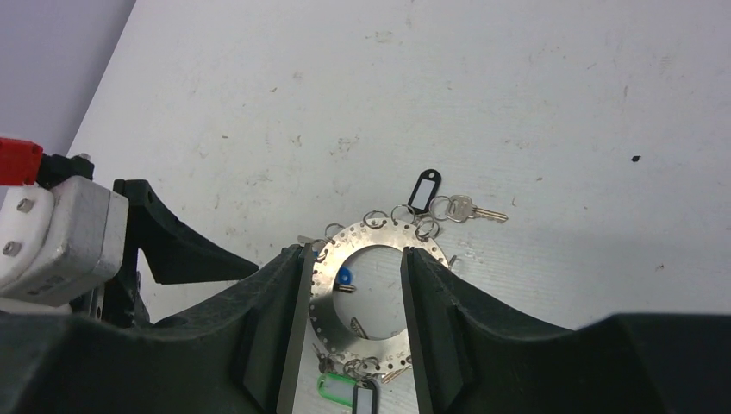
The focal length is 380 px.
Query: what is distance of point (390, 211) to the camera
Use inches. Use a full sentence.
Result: Point (390, 211) appears at a camera distance of 14.5 in.
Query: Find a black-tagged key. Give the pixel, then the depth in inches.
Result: (422, 192), 14.2 in
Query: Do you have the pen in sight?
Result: no
